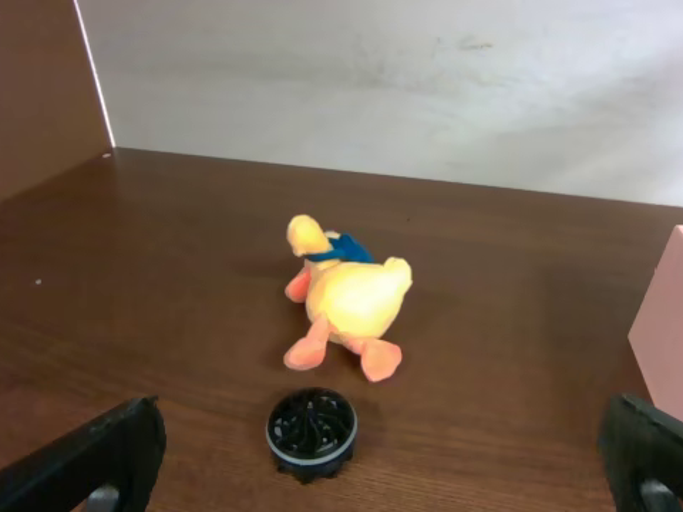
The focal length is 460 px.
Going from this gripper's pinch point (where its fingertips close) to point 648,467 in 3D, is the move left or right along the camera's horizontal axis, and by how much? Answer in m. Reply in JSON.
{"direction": "right", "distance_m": 0.045}

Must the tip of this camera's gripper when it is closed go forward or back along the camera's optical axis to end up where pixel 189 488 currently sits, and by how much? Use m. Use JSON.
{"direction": "forward", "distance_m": 0.166}

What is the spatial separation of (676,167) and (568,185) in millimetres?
123

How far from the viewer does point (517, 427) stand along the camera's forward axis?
11.20 inches

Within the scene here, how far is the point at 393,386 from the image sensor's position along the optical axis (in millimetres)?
317

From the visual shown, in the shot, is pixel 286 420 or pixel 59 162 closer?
pixel 286 420

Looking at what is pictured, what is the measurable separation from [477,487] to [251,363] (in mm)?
174

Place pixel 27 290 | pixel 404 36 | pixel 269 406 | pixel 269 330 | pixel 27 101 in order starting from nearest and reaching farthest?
pixel 269 406, pixel 269 330, pixel 27 290, pixel 404 36, pixel 27 101

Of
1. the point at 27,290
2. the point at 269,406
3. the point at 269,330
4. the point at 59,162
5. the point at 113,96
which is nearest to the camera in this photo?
the point at 269,406

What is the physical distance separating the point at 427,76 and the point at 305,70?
15.5cm

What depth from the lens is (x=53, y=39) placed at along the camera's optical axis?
1.998ft

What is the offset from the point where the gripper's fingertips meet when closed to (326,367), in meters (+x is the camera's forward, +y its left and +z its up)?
(0.240, 0.018, -0.046)

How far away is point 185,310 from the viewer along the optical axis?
39.4cm

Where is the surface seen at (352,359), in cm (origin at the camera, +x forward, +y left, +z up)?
(34.1, -0.9, -7.6)

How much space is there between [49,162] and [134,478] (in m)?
0.654

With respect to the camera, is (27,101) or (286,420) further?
(27,101)

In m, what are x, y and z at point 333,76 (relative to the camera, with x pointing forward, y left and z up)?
(0.580, 0.008, 0.225)

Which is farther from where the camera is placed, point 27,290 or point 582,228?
point 582,228

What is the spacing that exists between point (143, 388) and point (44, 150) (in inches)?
17.48

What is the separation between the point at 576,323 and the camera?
0.365 m

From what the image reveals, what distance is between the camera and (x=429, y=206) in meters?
0.547

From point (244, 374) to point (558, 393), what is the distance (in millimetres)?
220

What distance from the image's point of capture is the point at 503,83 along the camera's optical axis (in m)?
0.525

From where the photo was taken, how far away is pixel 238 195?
0.579 metres

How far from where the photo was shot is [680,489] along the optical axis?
0.066 metres

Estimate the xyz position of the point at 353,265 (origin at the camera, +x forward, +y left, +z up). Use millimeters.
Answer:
(342, -10, -7)

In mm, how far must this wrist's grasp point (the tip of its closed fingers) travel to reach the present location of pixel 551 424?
241
